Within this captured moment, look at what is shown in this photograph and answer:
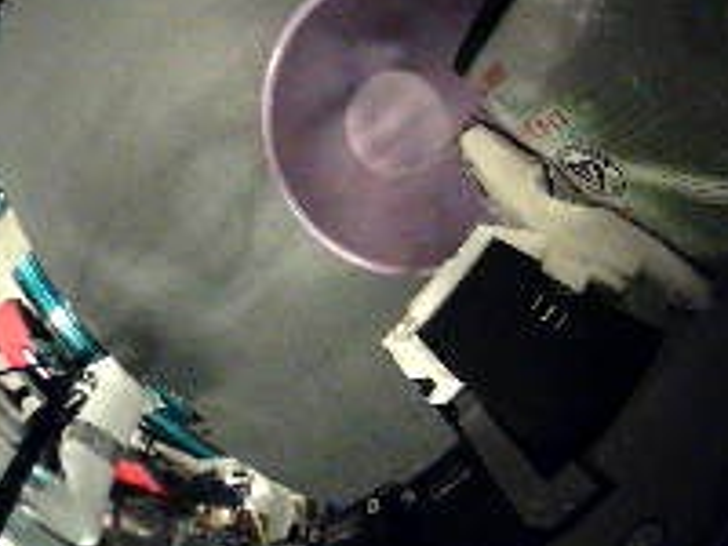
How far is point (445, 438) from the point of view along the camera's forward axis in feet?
1.347

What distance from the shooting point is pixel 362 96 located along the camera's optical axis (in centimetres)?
16.7

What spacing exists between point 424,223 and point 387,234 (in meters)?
0.027

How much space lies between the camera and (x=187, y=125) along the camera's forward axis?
6.67 inches

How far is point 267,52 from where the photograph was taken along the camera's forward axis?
6.06 inches

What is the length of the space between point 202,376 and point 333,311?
18.0 centimetres

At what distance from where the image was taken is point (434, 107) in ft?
0.583

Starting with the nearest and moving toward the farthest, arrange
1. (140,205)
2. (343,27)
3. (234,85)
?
(343,27), (234,85), (140,205)

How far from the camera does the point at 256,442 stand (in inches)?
14.10

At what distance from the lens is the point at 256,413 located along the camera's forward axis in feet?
1.068

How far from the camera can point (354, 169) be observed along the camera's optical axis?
0.591 ft

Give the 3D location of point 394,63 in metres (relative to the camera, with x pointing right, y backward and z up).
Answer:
(0.024, -0.155, 0.141)

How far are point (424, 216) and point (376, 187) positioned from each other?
0.039 meters

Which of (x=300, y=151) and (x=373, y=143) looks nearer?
(x=300, y=151)

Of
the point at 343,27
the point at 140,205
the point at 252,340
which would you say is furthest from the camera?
the point at 252,340

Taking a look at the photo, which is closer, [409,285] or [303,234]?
[303,234]

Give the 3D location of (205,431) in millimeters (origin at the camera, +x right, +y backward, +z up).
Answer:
(-216, -340, -238)

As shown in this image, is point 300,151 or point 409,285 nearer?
point 300,151

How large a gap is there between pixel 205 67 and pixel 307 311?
9.00 inches

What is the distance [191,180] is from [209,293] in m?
0.106

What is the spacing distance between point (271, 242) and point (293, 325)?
8.9cm

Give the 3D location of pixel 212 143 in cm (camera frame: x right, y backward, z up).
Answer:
(-11.8, -18.0, 9.7)

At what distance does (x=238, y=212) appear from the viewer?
0.209 metres
